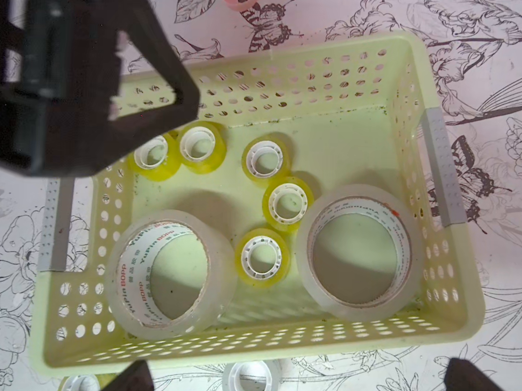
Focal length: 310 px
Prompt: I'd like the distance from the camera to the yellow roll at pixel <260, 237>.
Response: About 276 mm.

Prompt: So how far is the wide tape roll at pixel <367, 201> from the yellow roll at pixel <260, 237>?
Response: Just about 98 mm.

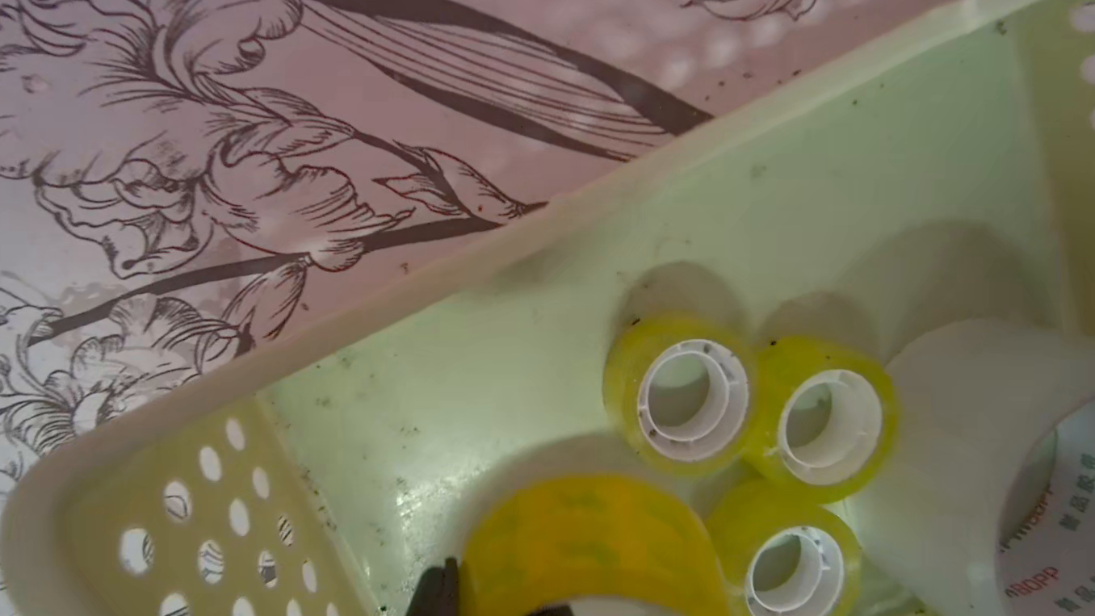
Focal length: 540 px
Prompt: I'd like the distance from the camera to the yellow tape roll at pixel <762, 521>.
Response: About 175 mm.

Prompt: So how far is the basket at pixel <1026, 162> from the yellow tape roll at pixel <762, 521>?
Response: Just about 145 mm.

